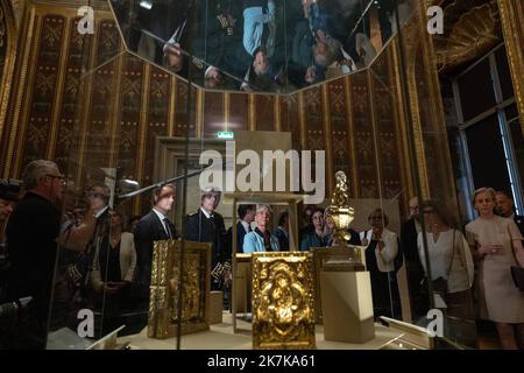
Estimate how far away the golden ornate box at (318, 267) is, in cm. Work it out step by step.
Endpoints: (320, 247), (320, 324)
Physical size: about 33.8 cm
Size in pixels = 324 - 247 = 77 px
Focal length: about 310 px
Depth = focal length * physical size / size in pixels = 310 * 33.8 / 77 = 136.1 cm
